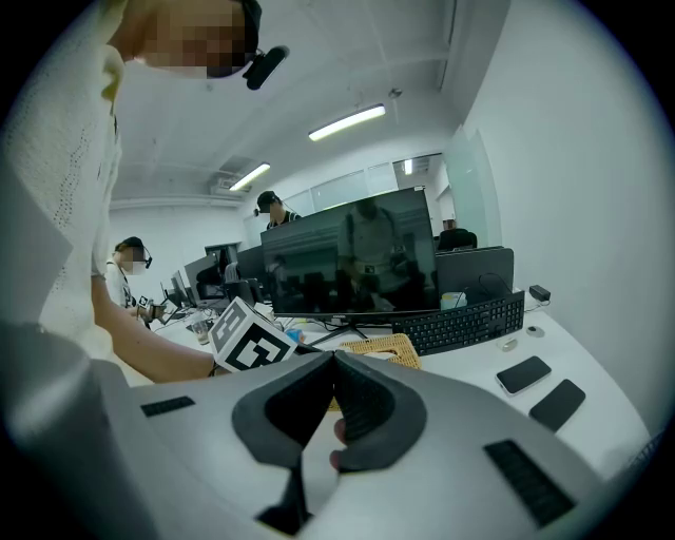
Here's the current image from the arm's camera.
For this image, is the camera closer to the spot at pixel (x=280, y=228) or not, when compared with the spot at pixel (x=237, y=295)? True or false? true
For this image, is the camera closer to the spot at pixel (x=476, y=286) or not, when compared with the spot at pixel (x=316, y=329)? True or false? true
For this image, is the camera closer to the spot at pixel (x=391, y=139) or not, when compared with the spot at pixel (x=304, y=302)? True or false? false
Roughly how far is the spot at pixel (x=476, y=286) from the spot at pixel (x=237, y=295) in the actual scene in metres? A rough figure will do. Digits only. 1.24
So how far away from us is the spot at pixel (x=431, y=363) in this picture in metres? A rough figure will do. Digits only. 0.36
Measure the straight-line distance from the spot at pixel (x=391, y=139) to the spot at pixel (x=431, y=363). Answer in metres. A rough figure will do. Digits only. 3.24
